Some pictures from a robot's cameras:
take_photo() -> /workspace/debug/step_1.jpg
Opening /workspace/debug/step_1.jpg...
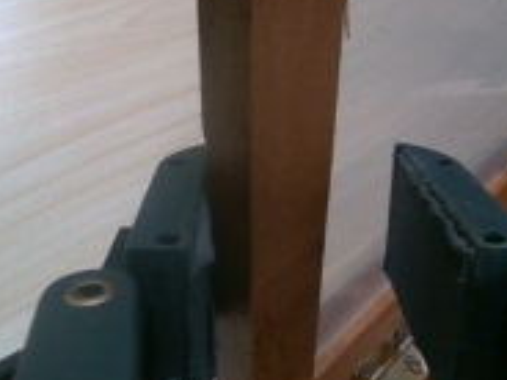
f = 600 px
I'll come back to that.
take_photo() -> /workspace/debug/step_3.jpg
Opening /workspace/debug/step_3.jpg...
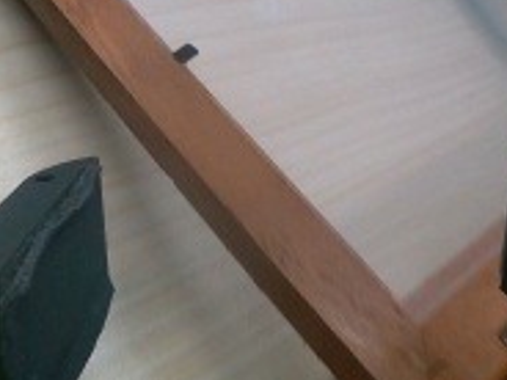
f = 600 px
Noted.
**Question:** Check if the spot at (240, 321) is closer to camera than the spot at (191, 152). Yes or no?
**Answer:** No

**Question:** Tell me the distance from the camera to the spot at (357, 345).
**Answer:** 3.7 inches

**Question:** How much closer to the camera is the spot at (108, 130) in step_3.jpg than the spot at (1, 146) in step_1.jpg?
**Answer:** 2.1 inches

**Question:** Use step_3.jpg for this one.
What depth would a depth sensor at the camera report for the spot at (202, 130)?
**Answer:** 4.9 inches

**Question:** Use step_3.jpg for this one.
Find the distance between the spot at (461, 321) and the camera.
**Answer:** 4.2 inches

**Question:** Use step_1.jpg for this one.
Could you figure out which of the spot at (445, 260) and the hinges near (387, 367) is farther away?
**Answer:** The hinges near (387, 367)

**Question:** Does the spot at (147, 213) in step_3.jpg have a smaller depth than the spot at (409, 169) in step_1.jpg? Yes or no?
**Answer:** No

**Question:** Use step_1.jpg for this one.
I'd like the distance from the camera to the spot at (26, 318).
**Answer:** 6.9 inches

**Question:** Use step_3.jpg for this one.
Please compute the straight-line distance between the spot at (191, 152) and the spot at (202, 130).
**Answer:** 0.4 inches

